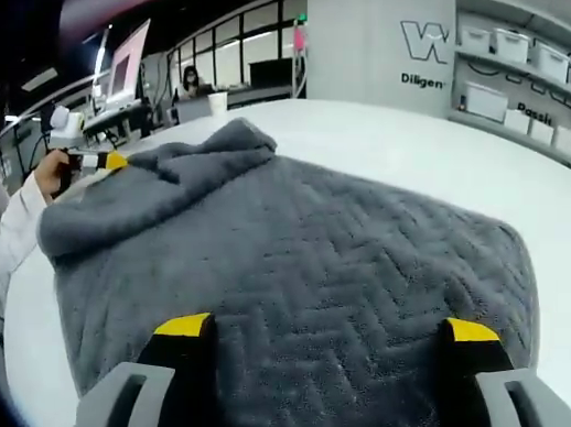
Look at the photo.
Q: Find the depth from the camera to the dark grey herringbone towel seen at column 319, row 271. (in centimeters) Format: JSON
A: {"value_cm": 14.7}
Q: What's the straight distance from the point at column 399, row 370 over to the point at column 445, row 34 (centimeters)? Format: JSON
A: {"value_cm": 273.1}
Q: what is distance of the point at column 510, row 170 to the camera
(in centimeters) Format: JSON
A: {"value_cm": 28.5}
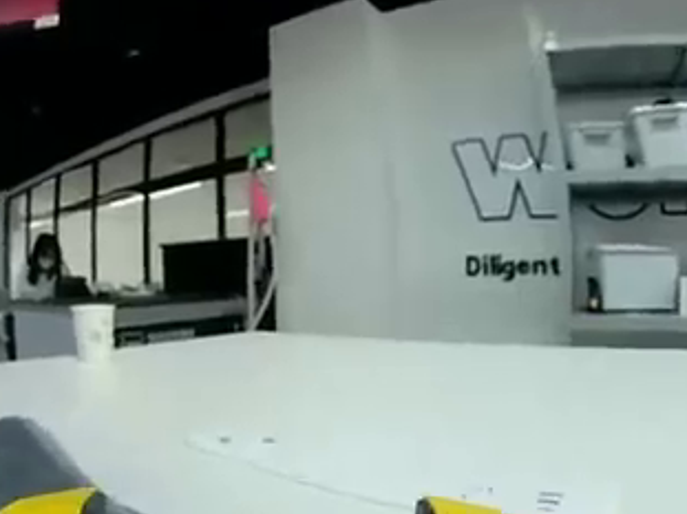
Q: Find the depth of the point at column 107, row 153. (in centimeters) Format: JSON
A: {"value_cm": 472.3}
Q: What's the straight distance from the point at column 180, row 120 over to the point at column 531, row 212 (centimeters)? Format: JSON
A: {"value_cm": 322.5}
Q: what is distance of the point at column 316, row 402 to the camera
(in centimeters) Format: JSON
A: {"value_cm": 45.2}
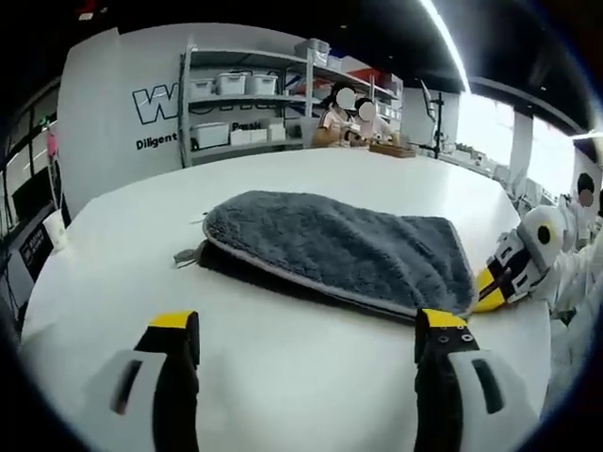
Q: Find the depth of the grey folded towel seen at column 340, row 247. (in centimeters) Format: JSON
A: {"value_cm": 20.5}
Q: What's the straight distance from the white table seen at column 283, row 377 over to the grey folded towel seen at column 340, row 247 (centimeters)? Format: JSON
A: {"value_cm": 13.7}
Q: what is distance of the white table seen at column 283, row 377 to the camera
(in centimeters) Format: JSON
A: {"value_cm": 11.2}
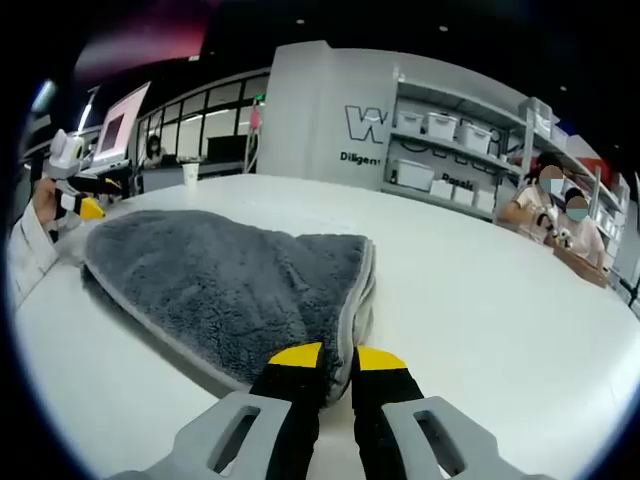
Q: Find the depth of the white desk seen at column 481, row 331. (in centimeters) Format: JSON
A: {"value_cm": 16.4}
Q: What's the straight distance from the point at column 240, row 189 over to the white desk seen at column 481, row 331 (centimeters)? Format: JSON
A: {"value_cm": 71.5}
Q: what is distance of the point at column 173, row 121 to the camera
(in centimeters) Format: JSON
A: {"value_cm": 339.3}
